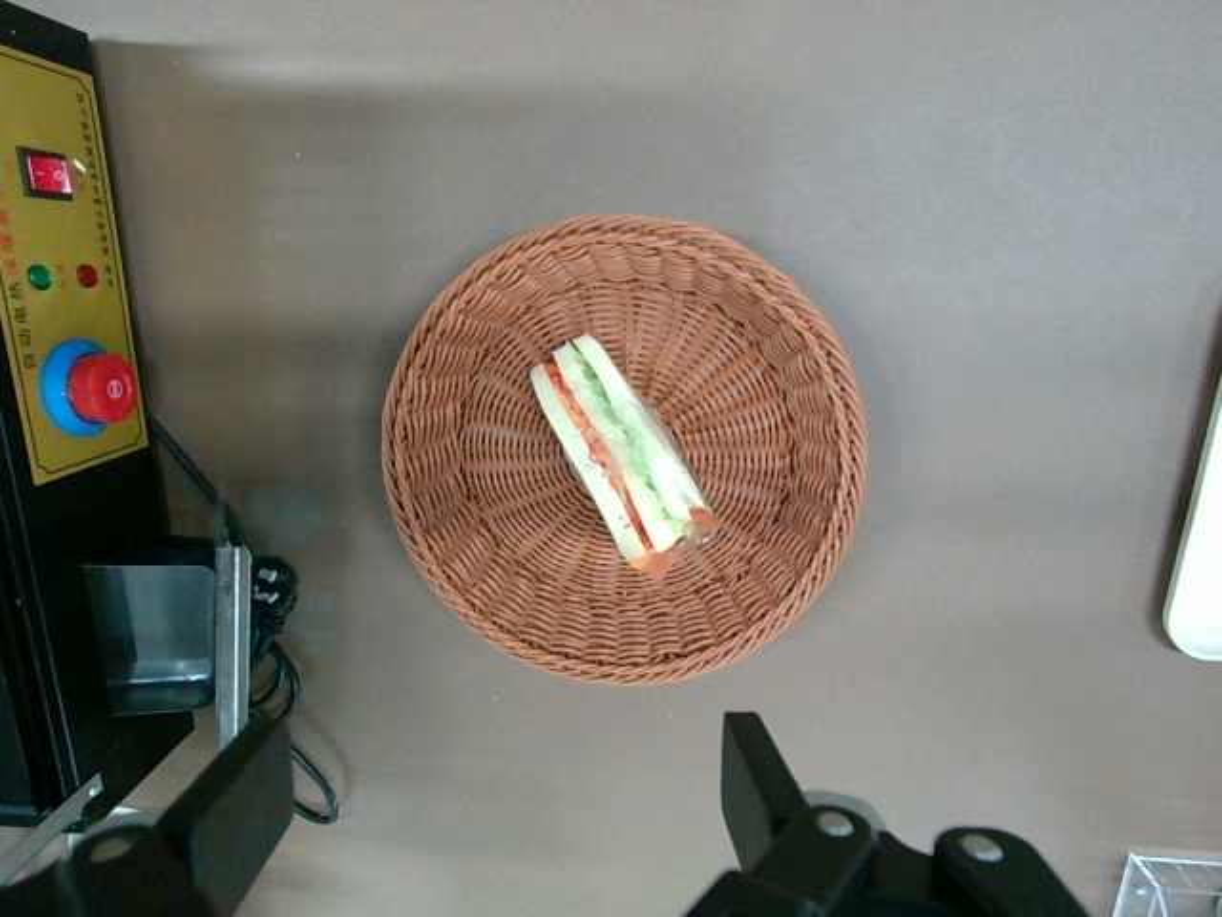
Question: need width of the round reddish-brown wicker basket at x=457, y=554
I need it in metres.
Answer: Around 0.292 m across.

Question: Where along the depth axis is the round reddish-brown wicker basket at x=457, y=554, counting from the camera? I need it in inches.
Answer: Around 19.4 in.

